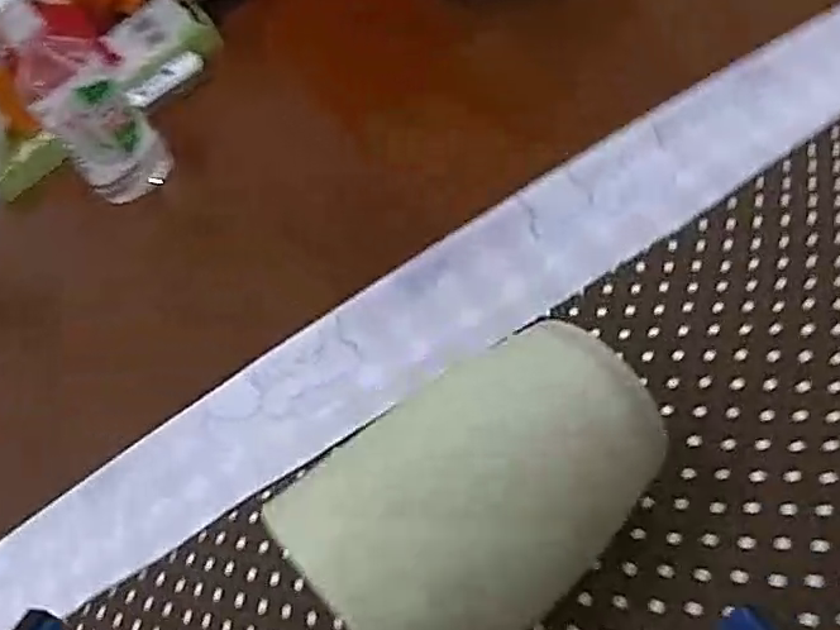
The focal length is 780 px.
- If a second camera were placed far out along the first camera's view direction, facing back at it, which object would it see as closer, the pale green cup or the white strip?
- The white strip
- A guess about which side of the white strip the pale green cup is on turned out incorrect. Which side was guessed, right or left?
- Right
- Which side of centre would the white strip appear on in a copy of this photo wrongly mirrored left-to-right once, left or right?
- Left
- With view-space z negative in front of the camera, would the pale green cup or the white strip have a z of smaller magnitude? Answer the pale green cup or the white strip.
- The pale green cup
